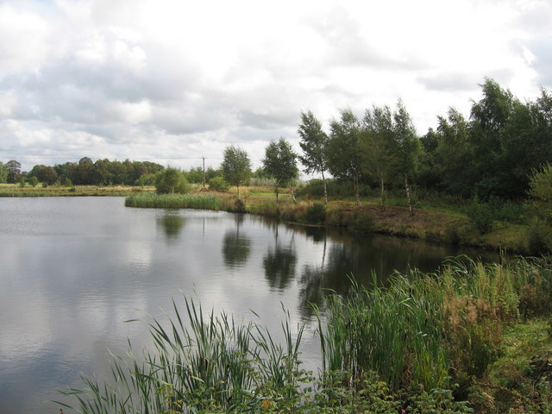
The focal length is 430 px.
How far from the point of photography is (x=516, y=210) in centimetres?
2281

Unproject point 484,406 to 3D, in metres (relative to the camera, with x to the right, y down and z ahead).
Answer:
(2.42, 2.32, 4.97)

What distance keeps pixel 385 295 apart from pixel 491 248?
1486 centimetres

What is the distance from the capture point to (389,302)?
24.6ft

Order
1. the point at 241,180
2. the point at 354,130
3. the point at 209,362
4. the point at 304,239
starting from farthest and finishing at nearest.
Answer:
the point at 241,180 → the point at 354,130 → the point at 304,239 → the point at 209,362

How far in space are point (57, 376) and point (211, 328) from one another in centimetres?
363

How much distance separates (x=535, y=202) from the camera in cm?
1373

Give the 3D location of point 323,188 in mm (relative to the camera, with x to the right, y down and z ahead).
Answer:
(5033, -1985, 45781)

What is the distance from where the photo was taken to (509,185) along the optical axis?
25.5 meters

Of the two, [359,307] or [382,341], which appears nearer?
[382,341]

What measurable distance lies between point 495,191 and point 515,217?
4.65m

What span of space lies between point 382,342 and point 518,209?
815 inches

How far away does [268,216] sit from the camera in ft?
131

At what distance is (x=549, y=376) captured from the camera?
509 cm

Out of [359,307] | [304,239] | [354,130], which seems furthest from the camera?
[354,130]

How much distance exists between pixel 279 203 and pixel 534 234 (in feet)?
80.7

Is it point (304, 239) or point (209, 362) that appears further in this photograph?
point (304, 239)

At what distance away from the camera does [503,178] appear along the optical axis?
2580 centimetres

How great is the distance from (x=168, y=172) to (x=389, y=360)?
186 ft

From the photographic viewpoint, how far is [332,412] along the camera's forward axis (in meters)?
3.98

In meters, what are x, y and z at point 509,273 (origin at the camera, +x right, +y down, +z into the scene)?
(4.73, 1.36, 8.67)

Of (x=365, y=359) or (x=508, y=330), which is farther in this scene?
(x=508, y=330)

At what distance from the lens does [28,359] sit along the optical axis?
25.7ft
